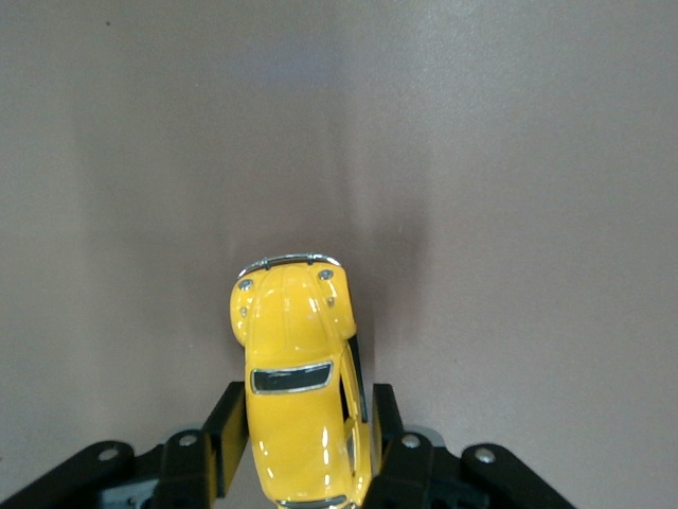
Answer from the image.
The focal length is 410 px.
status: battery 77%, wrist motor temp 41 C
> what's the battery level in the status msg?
The battery is at 77%.
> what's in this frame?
A yellow toy car sits between two black gripper fingers on a plain grey surface.
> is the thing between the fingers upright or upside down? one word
Upright
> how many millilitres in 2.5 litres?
2.5 litres is 2500 millilitres.
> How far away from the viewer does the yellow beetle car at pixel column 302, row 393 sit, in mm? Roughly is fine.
139 millimeters
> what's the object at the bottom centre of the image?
It's a yellow toy car, styled like a Beetle.
